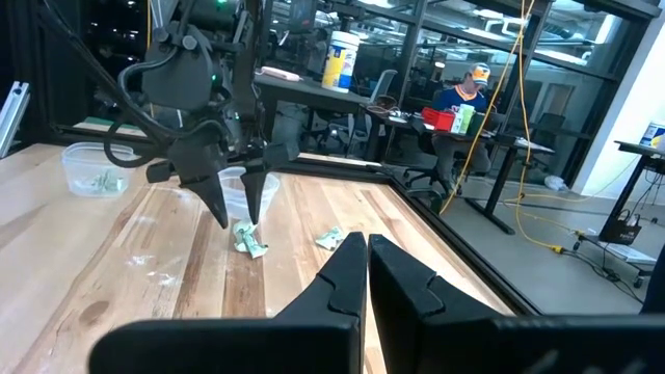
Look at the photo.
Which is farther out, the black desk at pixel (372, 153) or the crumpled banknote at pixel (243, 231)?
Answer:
The black desk, by depth.
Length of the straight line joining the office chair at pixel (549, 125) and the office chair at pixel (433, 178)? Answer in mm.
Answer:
Estimated: 2001 mm.
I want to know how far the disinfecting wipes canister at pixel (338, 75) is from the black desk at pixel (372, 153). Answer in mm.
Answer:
Around 1682 mm.
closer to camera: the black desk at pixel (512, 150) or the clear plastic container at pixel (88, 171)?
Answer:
Pretty sure it's the clear plastic container.
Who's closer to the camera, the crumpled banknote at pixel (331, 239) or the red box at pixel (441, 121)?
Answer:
The closer one is the crumpled banknote.
